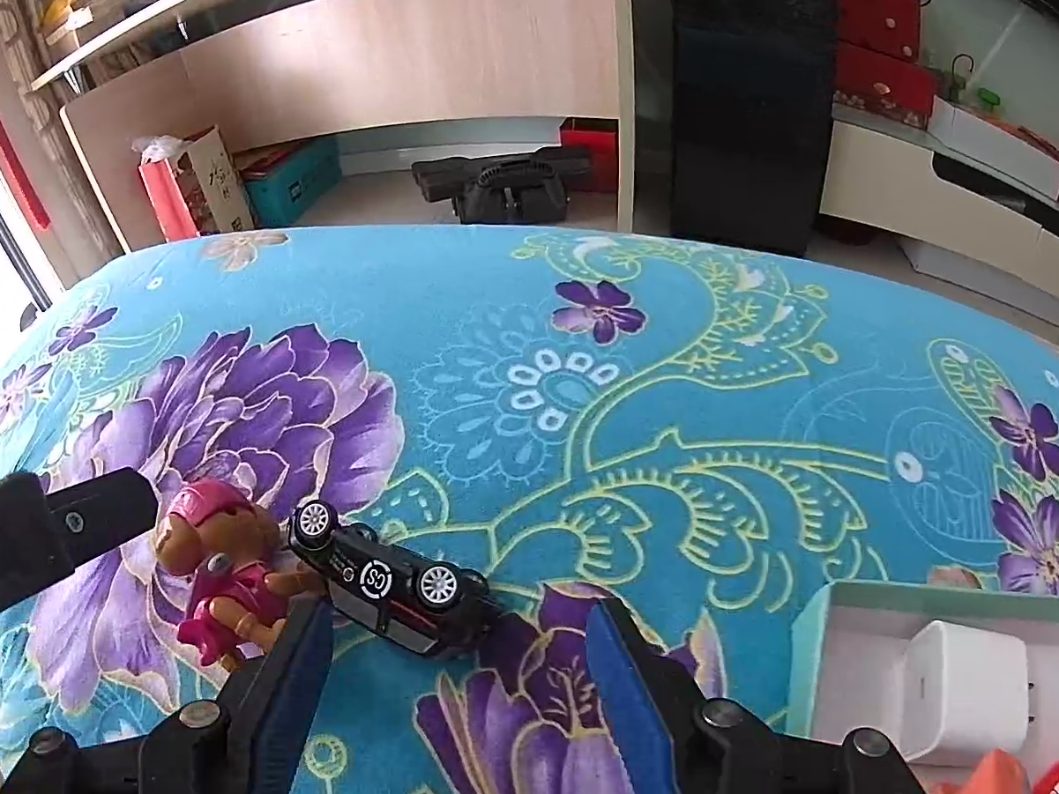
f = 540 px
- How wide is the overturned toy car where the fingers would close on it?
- roughly 26 millimeters
